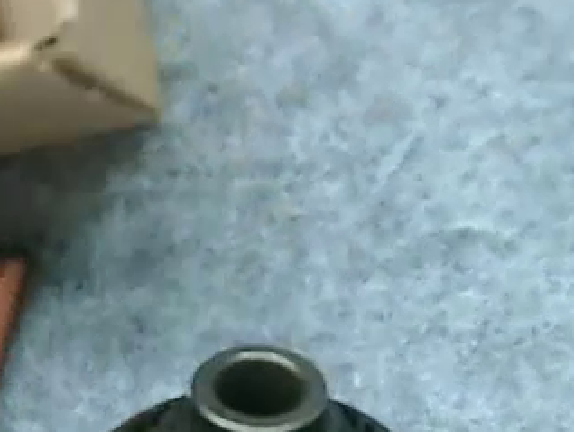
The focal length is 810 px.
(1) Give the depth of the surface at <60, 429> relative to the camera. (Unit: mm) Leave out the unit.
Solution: 161
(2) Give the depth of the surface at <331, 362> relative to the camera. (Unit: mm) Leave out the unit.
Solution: 152
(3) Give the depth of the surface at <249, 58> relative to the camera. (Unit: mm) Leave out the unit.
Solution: 155
